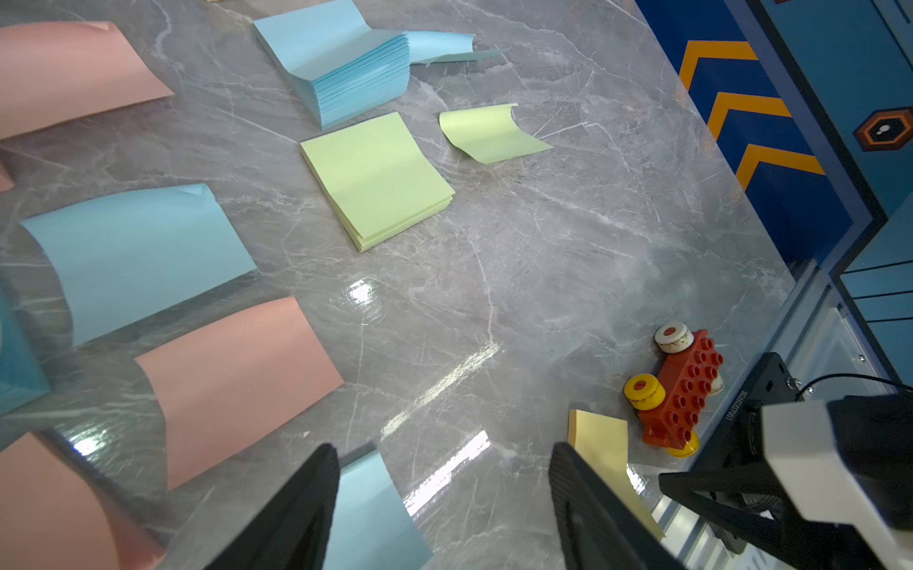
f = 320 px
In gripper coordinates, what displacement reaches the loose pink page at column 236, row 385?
Left: 11.2 centimeters, down: 3.6 centimeters, forward: 6.6 centimeters.
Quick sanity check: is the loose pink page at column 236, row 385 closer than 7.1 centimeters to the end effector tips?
No.
